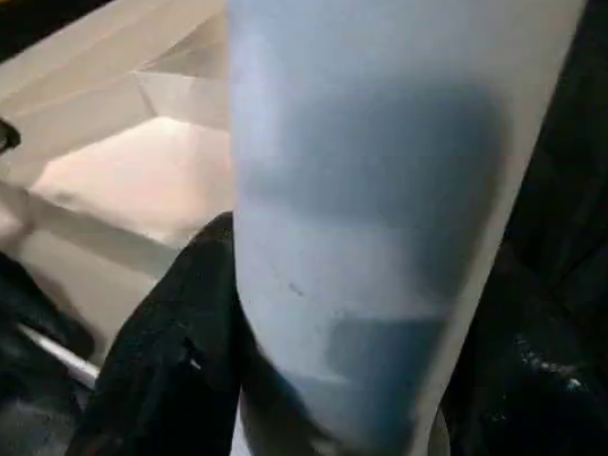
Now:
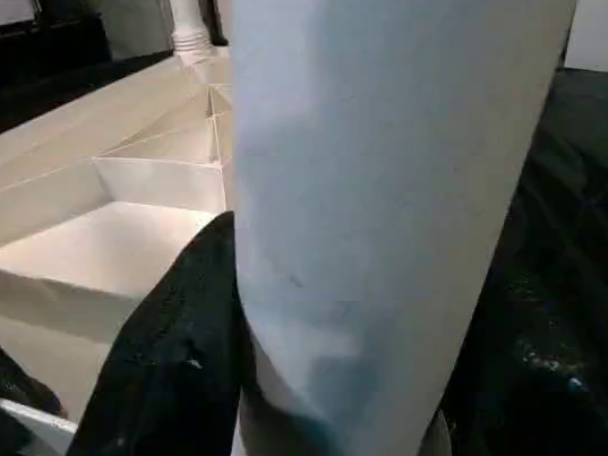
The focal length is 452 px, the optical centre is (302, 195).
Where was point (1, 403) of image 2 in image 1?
[40, 340]
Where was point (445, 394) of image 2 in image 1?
on the gripper
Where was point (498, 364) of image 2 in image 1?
on the gripper
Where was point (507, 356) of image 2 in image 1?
on the gripper
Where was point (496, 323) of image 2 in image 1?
on the gripper
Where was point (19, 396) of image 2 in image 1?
[56, 339]
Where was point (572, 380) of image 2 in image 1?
on the gripper
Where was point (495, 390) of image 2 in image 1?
on the gripper
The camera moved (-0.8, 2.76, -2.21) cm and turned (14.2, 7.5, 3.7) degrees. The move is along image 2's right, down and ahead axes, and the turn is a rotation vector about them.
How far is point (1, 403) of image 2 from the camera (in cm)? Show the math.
Same point in image 1: (40, 340)
Lens distortion: small
Without the rotation = (40, 340) rotated by (-14.2, -7.5, -3.7) degrees = (-74, 525)
Disparity in y = 525 - 403 = 122 px
Pixels from centre = 525 - 195 = 330 px
Depth = (focal length × move down - pixels from centre × move ahead) / disparity = (452 × 2.76 - 330 × (-2.21)) / 122 = (1247.52 - (-729.3)) / 122 = 1976.82 / 122 = 16.2 cm
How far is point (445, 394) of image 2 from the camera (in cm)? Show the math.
Same point in image 1: it moves with the camera, so can't triangulate
Depth by eye ≈ 7.6 cm
